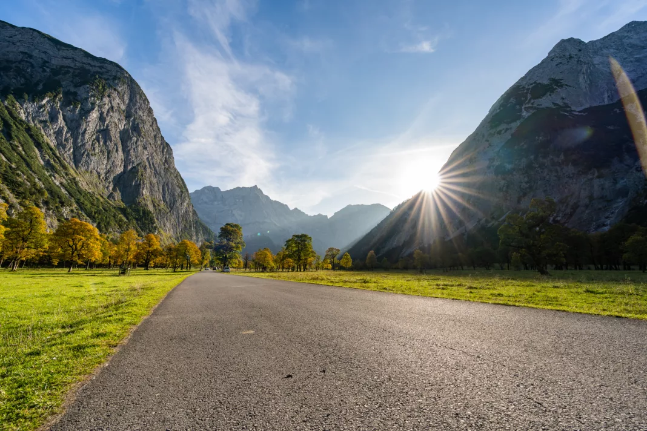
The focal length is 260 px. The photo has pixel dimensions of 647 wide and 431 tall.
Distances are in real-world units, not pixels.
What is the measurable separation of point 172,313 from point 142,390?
8.16 m

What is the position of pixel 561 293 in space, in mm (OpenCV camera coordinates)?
(15765, 5148, 17031)

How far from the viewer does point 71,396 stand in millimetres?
4152

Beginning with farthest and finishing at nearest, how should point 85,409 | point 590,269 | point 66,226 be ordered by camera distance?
point 590,269, point 66,226, point 85,409

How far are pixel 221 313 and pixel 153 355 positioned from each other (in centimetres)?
511

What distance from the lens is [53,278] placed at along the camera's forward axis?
103 ft

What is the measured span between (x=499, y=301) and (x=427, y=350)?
10012 mm

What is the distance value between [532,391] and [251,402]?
13.9 feet

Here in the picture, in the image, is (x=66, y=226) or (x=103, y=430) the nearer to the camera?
(x=103, y=430)

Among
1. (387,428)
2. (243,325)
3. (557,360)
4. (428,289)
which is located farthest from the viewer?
(428,289)

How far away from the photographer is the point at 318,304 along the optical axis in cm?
1303

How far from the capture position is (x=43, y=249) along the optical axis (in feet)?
160

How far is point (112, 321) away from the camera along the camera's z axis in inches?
375

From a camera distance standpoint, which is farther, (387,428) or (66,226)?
(66,226)

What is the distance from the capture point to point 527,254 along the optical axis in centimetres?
4578

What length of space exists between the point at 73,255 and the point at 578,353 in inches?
2685

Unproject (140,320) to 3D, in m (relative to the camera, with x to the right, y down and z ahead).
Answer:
(-7.13, 4.09, 10.02)

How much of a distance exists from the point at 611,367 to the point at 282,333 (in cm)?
728

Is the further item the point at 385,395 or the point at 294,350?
the point at 294,350

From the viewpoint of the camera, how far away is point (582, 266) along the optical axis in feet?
259

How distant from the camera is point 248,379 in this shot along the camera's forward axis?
183 inches

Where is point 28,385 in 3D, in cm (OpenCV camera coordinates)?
(-502, 289, 438)

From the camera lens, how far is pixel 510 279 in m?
32.5
